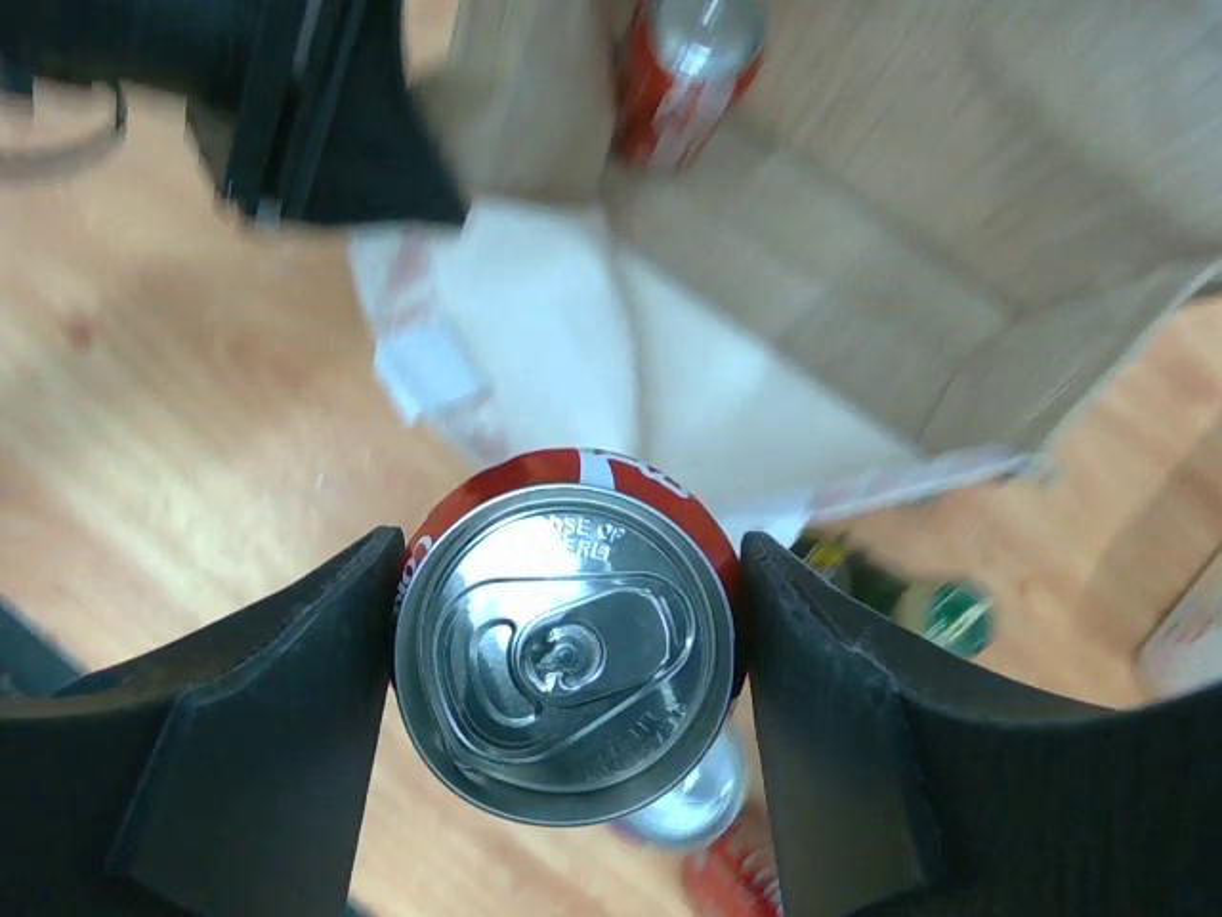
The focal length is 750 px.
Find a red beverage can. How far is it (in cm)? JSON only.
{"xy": [690, 58], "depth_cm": 33.6}
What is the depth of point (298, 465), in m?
0.389
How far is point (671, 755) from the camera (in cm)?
11.8
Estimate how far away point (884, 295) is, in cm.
45.2
